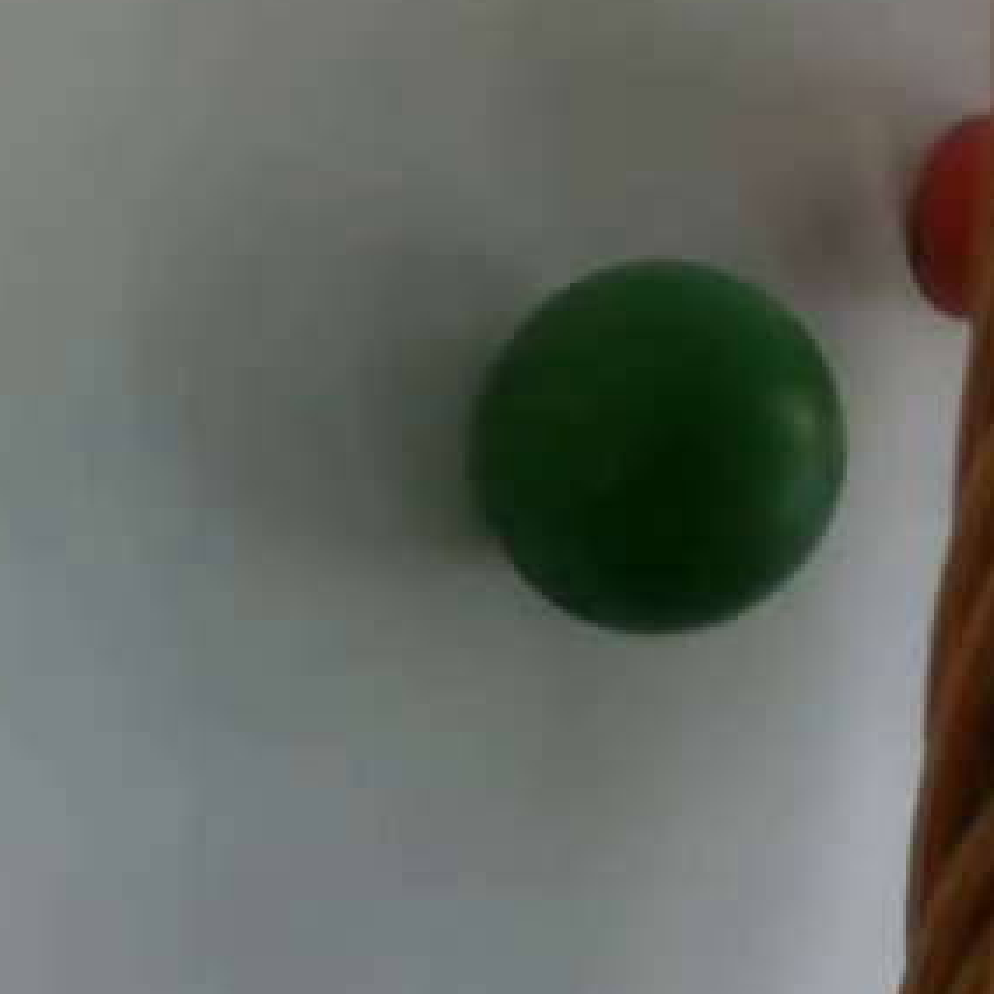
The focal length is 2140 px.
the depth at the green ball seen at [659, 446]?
25.4 cm
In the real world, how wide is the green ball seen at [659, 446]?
4.5 cm
